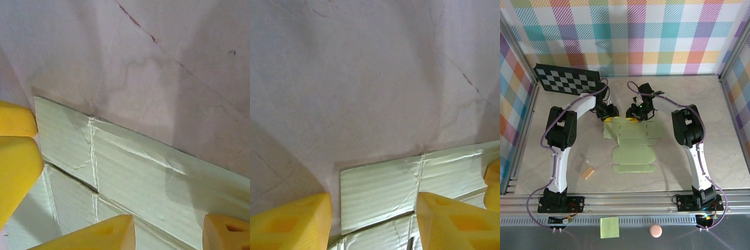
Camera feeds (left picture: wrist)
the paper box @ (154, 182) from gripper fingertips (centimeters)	1.7
